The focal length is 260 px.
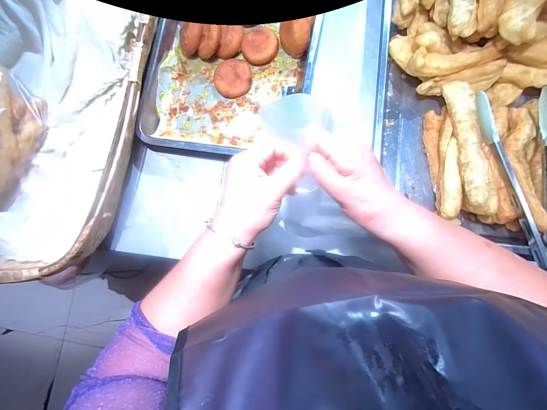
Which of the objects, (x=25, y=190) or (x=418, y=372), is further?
(x=25, y=190)

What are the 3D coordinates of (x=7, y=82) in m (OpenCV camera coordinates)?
(-0.535, -0.247, 0.524)

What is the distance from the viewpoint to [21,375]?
1.55 meters

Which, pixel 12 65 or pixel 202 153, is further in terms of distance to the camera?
pixel 12 65

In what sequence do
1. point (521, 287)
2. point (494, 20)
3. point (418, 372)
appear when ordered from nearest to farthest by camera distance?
point (418, 372) → point (521, 287) → point (494, 20)

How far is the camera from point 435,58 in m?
0.47

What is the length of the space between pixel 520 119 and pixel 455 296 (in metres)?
0.47

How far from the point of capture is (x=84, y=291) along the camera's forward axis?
4.975ft

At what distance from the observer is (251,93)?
0.58m

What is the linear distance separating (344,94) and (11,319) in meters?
2.17

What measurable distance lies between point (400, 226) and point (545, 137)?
38.1 cm

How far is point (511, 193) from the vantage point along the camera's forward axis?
1.383ft

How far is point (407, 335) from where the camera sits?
0.16 metres

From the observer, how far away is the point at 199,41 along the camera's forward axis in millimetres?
558

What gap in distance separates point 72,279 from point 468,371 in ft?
4.15

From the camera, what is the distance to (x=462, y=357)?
15.3 centimetres

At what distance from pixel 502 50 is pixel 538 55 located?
0.171 feet

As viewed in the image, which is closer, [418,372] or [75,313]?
[418,372]

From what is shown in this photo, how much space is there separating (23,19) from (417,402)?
35.69 inches

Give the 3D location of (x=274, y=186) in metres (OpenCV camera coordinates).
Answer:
(0.001, -0.019, 0.278)

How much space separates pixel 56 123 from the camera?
596 mm

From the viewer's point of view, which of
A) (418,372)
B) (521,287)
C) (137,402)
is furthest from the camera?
(521,287)

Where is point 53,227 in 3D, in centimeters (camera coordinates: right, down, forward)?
(-53.4, 5.6, 63.6)
